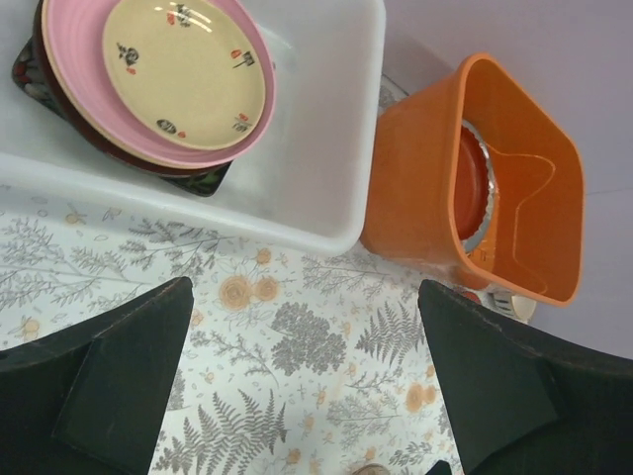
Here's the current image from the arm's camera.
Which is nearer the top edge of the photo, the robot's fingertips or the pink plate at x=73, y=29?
the pink plate at x=73, y=29
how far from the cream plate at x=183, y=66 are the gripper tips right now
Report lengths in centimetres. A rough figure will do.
31
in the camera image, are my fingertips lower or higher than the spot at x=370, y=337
higher
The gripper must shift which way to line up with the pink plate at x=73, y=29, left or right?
left
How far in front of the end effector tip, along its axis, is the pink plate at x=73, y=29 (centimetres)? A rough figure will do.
24
